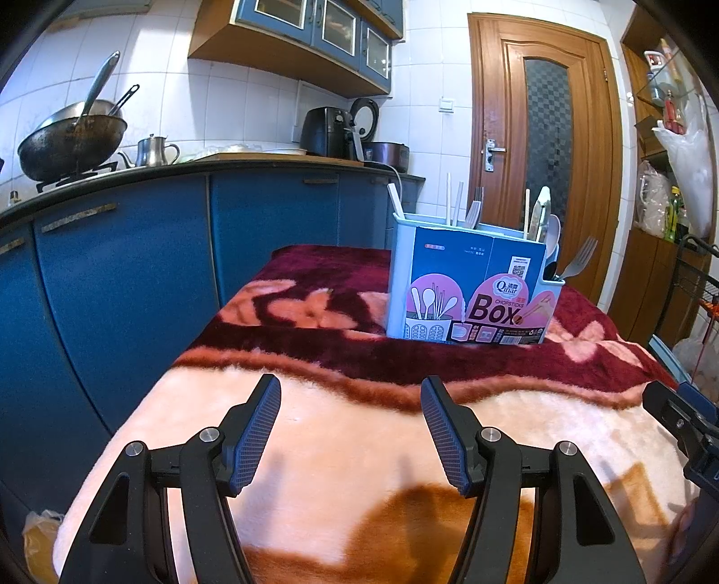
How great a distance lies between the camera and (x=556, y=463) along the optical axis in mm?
56

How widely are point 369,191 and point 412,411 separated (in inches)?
38.92

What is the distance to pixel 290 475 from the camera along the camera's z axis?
0.128m

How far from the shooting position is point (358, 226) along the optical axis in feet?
3.345

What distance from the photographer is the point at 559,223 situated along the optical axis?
0.238 meters

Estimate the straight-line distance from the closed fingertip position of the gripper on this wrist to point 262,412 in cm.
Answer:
5.0

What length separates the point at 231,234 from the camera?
56.7 centimetres

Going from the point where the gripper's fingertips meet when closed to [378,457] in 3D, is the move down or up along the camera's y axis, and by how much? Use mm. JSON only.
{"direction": "down", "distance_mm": 50}

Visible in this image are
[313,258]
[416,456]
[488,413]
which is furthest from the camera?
[313,258]

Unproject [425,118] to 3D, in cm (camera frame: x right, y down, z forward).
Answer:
(40.1, -105.7, 125.2)

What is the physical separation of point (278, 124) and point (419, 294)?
128.5 centimetres

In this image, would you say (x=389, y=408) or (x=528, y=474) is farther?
(x=389, y=408)

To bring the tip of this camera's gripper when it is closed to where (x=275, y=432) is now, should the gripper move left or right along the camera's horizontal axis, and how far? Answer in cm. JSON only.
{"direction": "left", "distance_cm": 4.8}

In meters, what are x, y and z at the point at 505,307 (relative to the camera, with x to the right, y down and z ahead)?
(0.140, 0.000, 0.229)

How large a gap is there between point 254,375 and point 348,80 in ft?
4.944

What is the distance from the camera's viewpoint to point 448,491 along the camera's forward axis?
0.119m

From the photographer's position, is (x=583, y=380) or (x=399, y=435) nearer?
(x=399, y=435)

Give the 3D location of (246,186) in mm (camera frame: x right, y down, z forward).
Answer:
(-244, -275, 556)

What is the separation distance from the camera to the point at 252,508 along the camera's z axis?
0.346 ft

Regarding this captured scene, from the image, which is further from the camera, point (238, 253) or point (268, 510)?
point (238, 253)

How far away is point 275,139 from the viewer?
1.111 m

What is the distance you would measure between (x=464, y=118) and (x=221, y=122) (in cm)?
119.8

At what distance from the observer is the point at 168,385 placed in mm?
177

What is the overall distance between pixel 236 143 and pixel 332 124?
1.358 feet

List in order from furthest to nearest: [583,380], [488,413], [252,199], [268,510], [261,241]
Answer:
[261,241]
[252,199]
[583,380]
[488,413]
[268,510]

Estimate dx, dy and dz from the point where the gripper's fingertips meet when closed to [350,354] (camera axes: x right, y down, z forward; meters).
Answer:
(-0.002, 0.004, 0.099)

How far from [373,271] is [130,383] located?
0.533 metres
